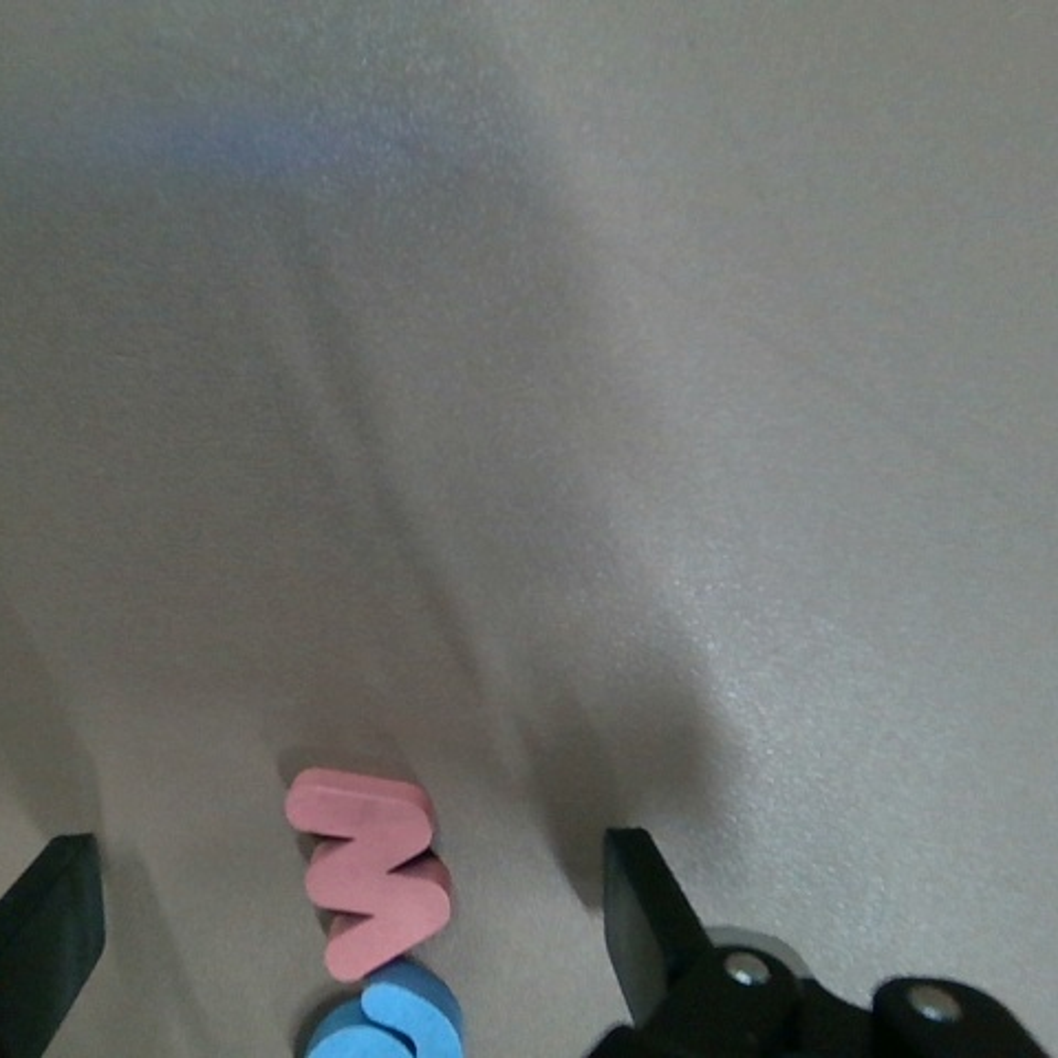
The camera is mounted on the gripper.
Measured across, the pink letter comes to 2 cm.
